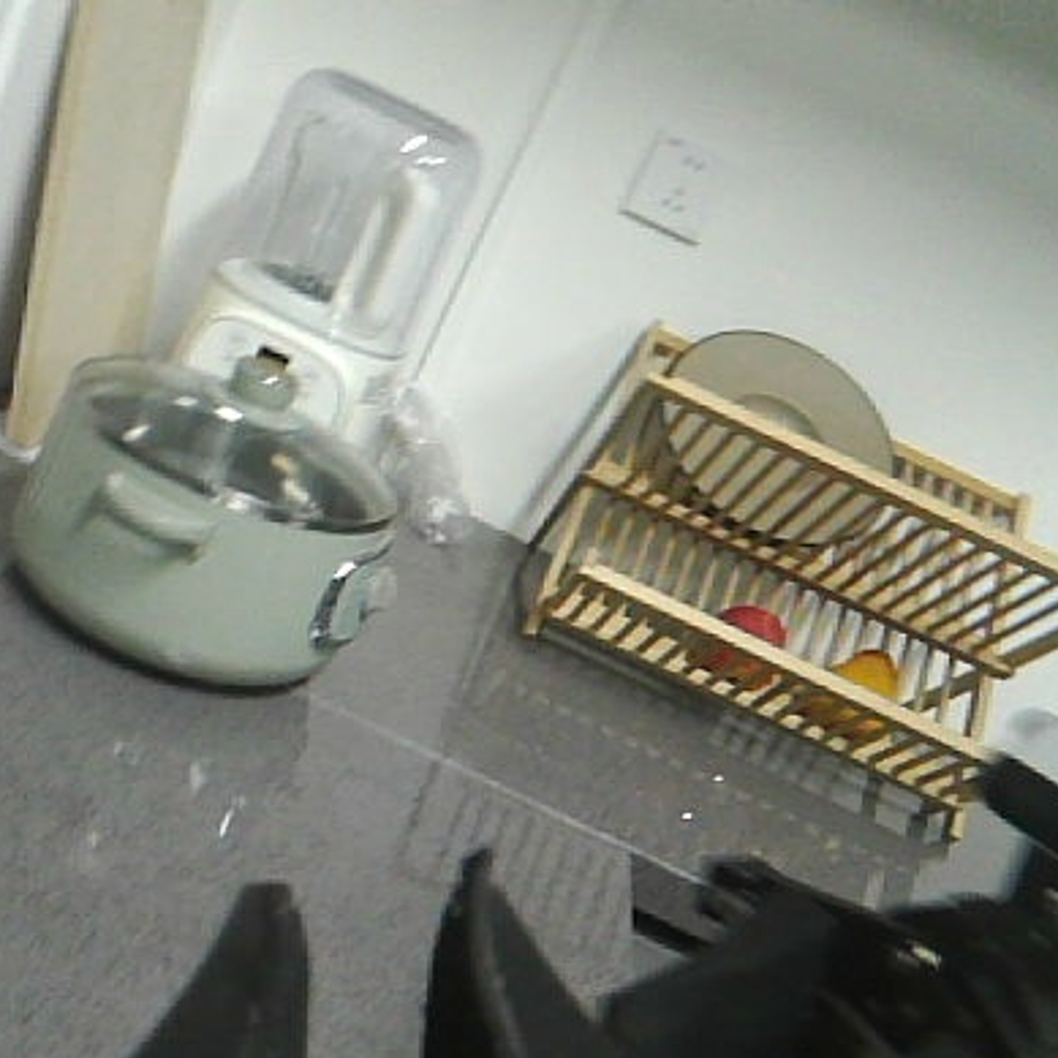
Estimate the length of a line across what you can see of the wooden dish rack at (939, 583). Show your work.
Real span: about 44.0 cm
Edge pixels: (582, 470), (1006, 676)
Span in pixels = sqrt((1006 - 582)^2 + (676 - 470)^2) = 471 px
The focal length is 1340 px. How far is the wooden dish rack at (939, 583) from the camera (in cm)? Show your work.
Depth = focal length * real span / span in pixels = 1340 * 44.0 / 471 = 125.2 cm
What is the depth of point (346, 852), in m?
0.794
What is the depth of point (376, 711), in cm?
97.0
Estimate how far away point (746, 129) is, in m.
1.251
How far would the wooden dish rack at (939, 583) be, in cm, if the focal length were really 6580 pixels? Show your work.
Depth = focal length * real span / span in pixels = 6580 * 44.0 / 471 = 614.7 cm
